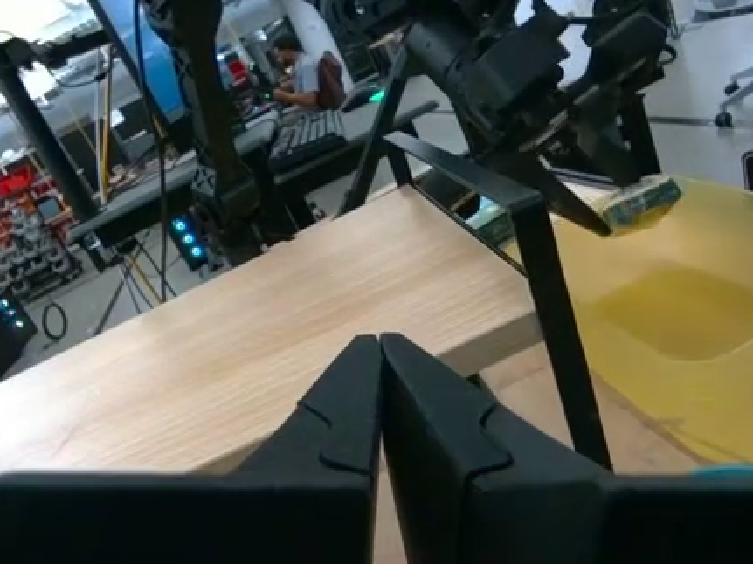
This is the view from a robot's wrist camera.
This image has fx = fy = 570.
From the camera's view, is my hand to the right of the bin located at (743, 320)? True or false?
False.
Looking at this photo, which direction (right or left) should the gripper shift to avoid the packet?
Left.
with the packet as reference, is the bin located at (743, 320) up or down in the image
Down.
